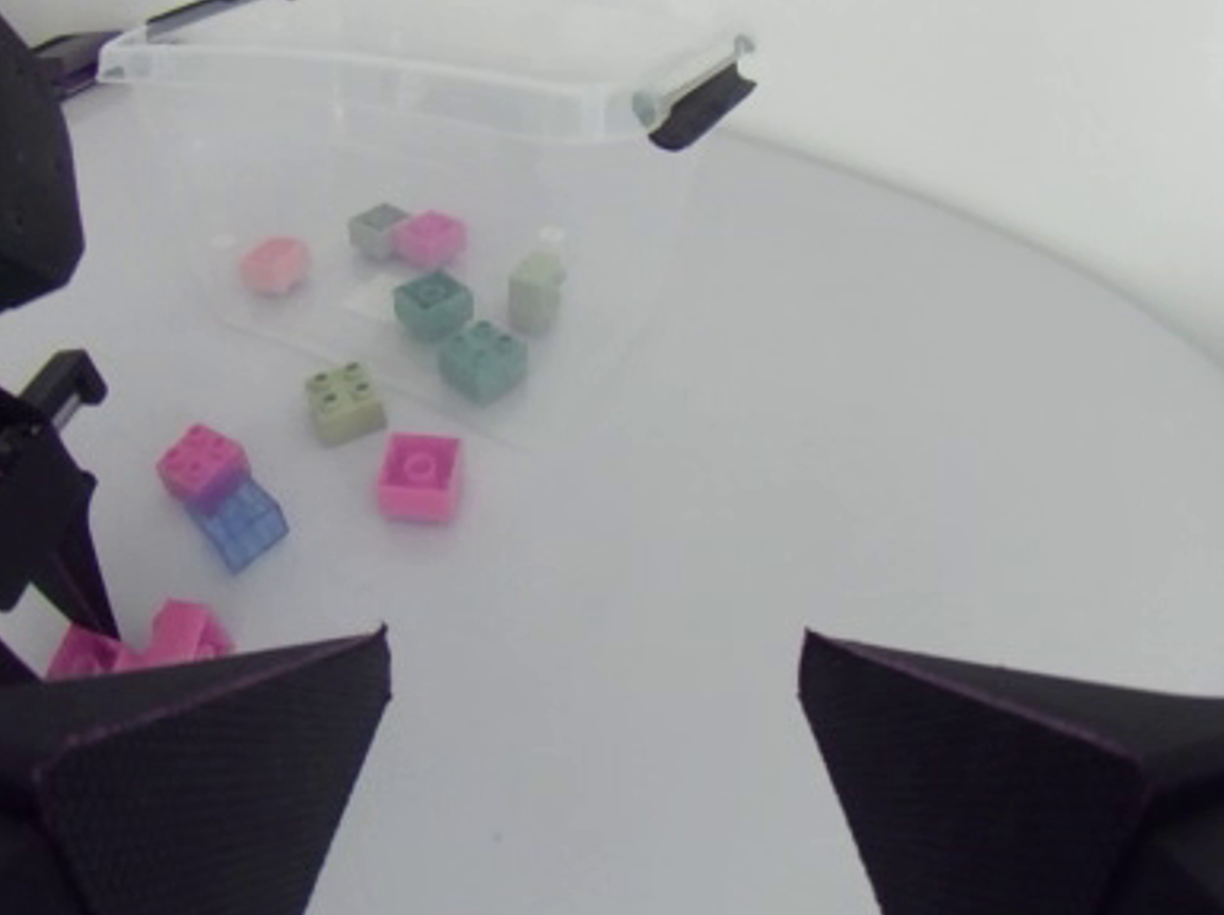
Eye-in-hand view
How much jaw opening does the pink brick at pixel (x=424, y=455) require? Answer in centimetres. 3.4 cm
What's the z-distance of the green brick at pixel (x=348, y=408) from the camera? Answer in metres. 0.316 m
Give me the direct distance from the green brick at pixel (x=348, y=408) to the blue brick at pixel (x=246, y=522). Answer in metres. 0.076 m
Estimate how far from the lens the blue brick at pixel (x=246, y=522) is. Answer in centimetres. 26.4 cm
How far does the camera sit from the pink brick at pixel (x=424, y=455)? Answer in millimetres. 298 mm
